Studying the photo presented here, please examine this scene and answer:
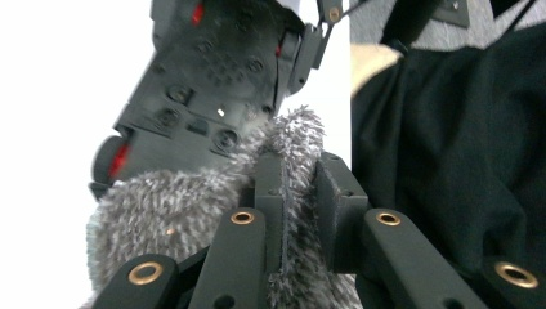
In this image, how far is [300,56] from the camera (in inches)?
5.93

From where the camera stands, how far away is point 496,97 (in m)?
0.235

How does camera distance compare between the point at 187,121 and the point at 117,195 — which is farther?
the point at 187,121

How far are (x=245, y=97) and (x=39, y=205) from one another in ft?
0.380

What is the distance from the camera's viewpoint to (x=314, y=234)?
0.092m

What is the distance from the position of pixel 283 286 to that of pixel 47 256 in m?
0.120

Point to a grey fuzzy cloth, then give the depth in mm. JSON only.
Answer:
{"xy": [187, 213], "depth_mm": 92}

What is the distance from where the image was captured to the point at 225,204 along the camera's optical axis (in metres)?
0.093

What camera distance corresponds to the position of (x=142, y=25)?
6.96 inches

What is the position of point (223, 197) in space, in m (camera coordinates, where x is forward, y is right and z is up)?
(0.094, -0.017, -0.014)

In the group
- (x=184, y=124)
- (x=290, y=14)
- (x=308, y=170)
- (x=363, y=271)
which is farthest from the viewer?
(x=290, y=14)

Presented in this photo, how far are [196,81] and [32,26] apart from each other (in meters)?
0.116

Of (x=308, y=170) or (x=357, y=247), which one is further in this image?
(x=308, y=170)

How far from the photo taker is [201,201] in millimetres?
93

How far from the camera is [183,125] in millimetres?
129

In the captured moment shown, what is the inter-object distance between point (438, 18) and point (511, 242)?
124.7 cm

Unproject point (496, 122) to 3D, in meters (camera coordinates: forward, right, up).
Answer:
(0.227, 0.183, 0.026)

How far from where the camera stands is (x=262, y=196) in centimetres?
7.4
